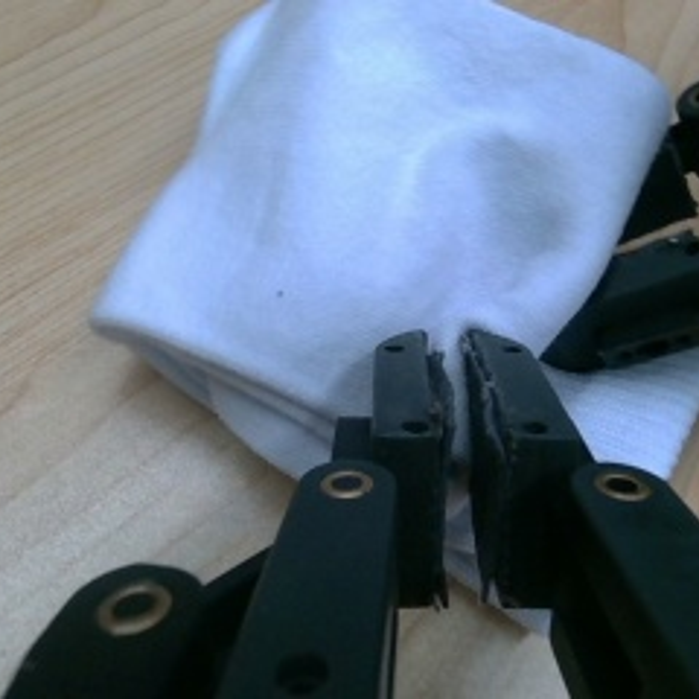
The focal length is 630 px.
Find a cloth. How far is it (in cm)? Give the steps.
Location: (400, 196)
Opposite edges: (199, 140), (566, 318)
Apparent size = sqrt((566 - 199)^2 + (318 - 140)^2) = 408 px
Real size: about 6.6 cm
Depth = focal length * real size / apparent size = 630 * 6.6 / 408 = 10.2 cm
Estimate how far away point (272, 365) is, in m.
0.091
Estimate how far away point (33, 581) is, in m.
0.104
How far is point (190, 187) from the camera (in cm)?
10.0
